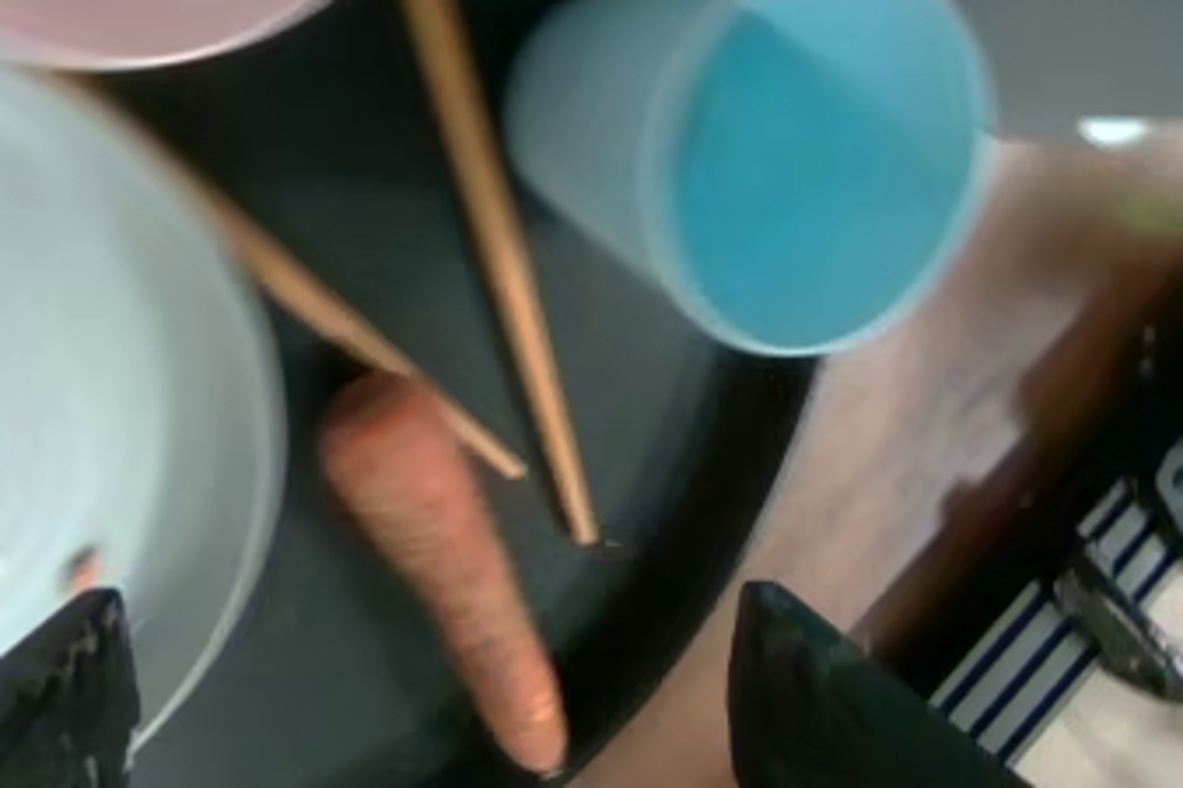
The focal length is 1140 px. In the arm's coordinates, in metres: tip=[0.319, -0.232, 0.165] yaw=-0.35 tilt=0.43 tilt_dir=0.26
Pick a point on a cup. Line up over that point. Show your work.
Cup: at (754, 96)
Going straight down, the gripper lands at: (165, 243)
Error right in the picture ≈ 0.130 m
Error up in the picture ≈ 0.032 m
Picture right, in the arm's axes = (cos(yaw), sin(yaw)) = (cos(-0.35), sin(-0.35)) = (0.939, -0.343)
Picture up, in the arm's axes = (-sin(yaw), cos(yaw)) = (0.343, 0.939)
Move = error right × picture right + error up × picture up = 0.130 × (0.939, -0.343) + 0.032 × (0.343, 0.939) = (0.133, -0.015) m
New position = tip + move = (0.319, -0.232) + (0.133, -0.015) = (0.452, -0.247) m
Distance to move = √(0.133² + (-0.015)²) = 0.134 m
Lined up before moving (within 0.02 m)? 0.134 ≥ 0.02, so no
